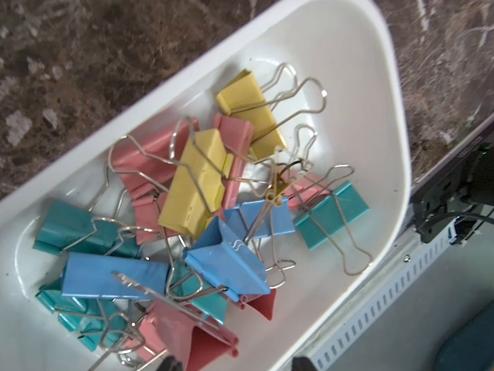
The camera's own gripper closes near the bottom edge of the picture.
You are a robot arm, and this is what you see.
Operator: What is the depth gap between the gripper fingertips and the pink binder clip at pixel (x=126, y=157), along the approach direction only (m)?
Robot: About 0.072 meters, forward only.
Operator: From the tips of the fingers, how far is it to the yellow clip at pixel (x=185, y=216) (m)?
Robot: 0.069 meters away.
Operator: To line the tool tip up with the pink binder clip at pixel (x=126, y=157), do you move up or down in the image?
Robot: Move up in the image.
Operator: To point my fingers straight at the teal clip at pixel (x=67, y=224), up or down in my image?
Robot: It has to go up to point at the teal clip at pixel (x=67, y=224).
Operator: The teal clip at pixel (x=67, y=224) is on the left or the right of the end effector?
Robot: Left, that's it.
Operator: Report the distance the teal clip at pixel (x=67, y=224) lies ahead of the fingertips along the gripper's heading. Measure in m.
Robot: 0.059 meters.
